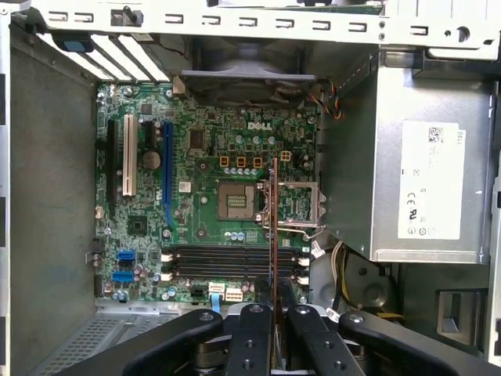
Which one's nearer, the green motherboard or the white printed label? Format: JSON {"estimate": "white printed label"}
Not the length, the width: how wide is the white printed label (cm)? No need to be exact. Format: JSON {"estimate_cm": 4}
longest dimension the white printed label
Measure in cm. No need to be exact. Format: JSON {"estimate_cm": 8}
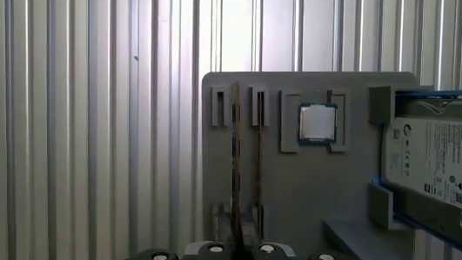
Which one's nearer, the hard drive or the ribbed tabletop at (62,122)? Format: JSON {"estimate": "hard drive"}
Not the length, the width: how wide is the small silver chip (cm)? No need to be exact. Format: JSON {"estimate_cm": 3}
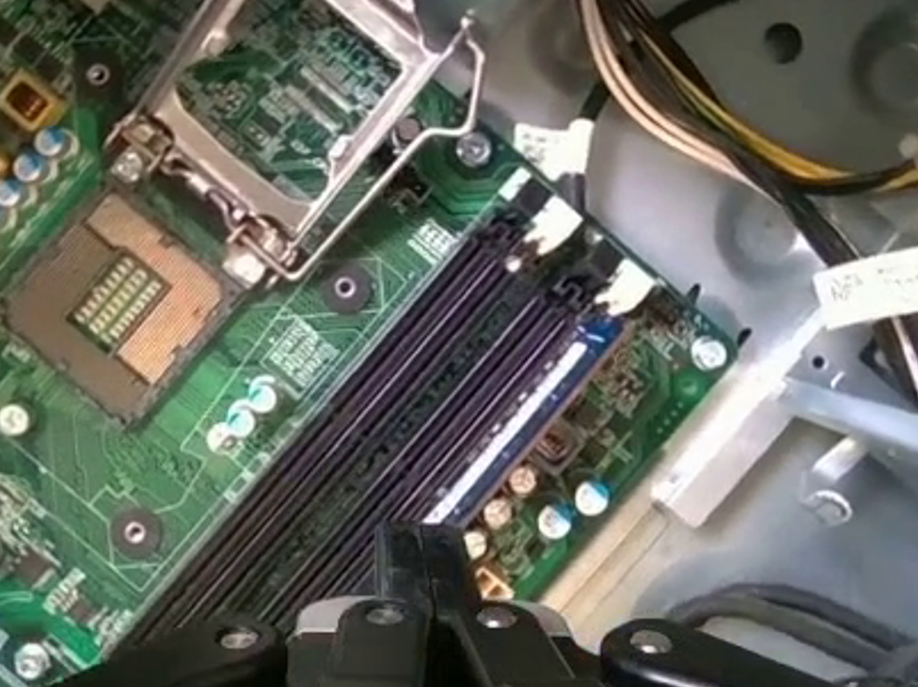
Not the length, the width: how wide is the open processor socket (cm)? No need to be exact. Format: JSON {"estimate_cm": 4}
